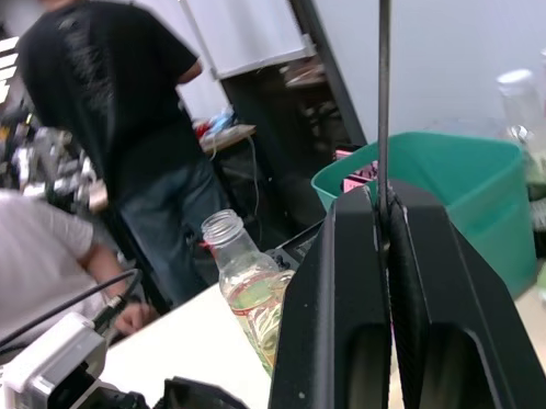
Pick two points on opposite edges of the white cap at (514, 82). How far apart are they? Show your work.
Physical size ≈ 3.7 cm
Edge pixels: (499, 86), (532, 78)
Apparent size = √((532 − 499)² + (86 − 78)²) = 34 px
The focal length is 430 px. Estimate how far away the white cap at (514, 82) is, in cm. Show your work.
Depth = focal length × physical size / apparent size = 430 × 3.7 / 34 = 46.8 cm
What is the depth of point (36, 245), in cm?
105.8
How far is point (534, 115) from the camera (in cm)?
50.5
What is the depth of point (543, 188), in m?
0.470
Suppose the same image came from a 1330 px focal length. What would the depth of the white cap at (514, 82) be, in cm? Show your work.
Depth = focal length × physical size / apparent size = 1330 × 3.7 / 34 = 144.7 cm
